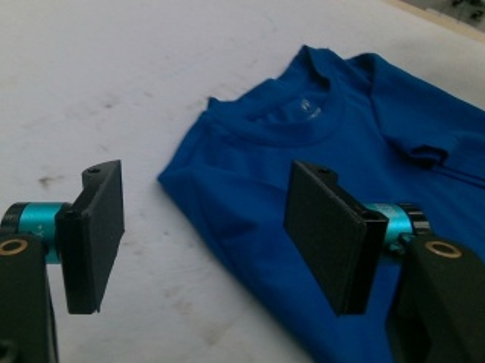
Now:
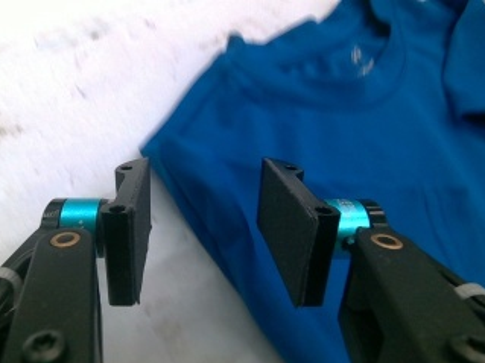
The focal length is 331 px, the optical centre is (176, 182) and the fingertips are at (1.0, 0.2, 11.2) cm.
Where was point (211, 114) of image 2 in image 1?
[201, 158]
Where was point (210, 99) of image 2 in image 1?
[199, 146]
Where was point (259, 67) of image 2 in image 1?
[232, 119]
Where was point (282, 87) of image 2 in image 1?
[251, 133]
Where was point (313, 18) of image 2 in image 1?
[271, 79]
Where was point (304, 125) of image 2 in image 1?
[271, 159]
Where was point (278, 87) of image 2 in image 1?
[249, 133]
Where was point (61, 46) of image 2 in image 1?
[84, 115]
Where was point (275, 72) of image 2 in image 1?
[245, 121]
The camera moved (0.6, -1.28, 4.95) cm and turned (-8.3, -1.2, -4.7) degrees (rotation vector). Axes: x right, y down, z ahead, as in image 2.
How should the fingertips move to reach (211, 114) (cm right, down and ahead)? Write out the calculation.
Match in image 1: (201, 158)
Lens distortion: small
Without the rotation = (201, 158) rotated by (8.3, 1.2, 4.7) degrees = (213, 111)
Parallax in y = 111 - 114 = -3 px, too small to triangulate
Estimated depth ≈ 15.1 cm
Right of the camera = (x - centre x) * depth / focal length = (211 - 176) * 15.1 / 331 = 1.6 cm
Down from the camera = (y - centre y) * depth / focal length = (114 - 182) * 15.1 / 331 = -3.1 cm
From the fingertips = (right, down, depth) - fingertips = (1.6, -3.1, 15.1) - (1.0, 0.2, 11.2) = (0.6, -3.3, 3.9) cm
Between the fingers? no
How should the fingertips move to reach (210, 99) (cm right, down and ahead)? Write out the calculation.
Match in image 1: (199, 146)
Lens distortion: small
Without the rotation = (199, 146) rotated by (8.3, 1.2, 4.7) degrees = (212, 99)
Parallax in x = 212 - 210 = 2 px, too small to triangulate
Estimated depth ≈ 15.4 cm
Right of the camera = (x - centre x) * depth / focal length = (210 - 176) * 15.4 / 331 = 1.6 cm
Down from the camera = (y - centre y) * depth / focal length = (99 - 182) * 15.4 / 331 = -3.9 cm
From the fingertips = (right, down, depth) - fingertips = (1.6, -3.9, 15.4) - (1.0, 0.2, 11.2) = (0.6, -4.1, 4.2) cm
Between the fingers? no
